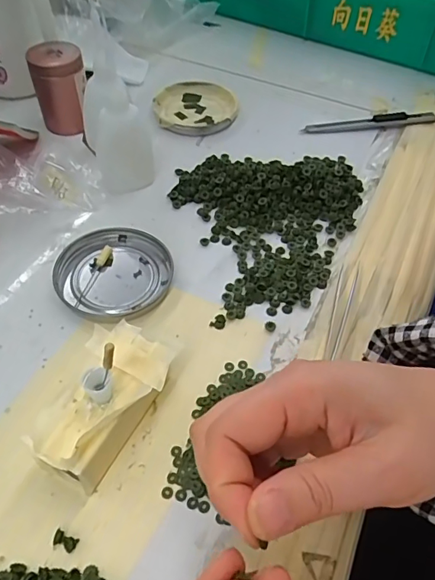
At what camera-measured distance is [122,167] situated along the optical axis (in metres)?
0.372

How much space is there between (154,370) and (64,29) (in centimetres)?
39.4

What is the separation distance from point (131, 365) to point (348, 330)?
0.475 feet

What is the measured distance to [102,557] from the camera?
224mm

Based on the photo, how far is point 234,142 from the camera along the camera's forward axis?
1.425 feet

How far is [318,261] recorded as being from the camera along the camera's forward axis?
1.132ft

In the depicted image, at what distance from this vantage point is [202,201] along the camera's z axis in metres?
0.381

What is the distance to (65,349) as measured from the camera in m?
0.295

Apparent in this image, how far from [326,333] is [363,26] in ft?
1.290

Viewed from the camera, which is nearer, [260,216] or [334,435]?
[334,435]

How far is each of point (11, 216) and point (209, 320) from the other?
0.550 ft

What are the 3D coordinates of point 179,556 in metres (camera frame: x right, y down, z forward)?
(-0.019, 0.130, 0.226)

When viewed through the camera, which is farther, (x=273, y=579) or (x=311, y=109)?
(x=311, y=109)

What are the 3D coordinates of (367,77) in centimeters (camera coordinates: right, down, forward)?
(17.0, -23.9, 53.5)

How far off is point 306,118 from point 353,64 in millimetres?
153

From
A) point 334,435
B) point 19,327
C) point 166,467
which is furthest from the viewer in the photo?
point 19,327

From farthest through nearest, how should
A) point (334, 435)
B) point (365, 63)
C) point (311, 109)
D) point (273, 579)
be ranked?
point (365, 63) → point (311, 109) → point (334, 435) → point (273, 579)

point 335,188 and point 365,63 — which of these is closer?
point 335,188

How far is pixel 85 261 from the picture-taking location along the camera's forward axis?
34.0 cm

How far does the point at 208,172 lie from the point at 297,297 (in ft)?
0.481

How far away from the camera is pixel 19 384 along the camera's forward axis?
0.281 meters

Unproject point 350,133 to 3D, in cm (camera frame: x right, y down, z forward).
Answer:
(12.7, -14.8, 45.1)

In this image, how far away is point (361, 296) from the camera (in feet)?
1.057
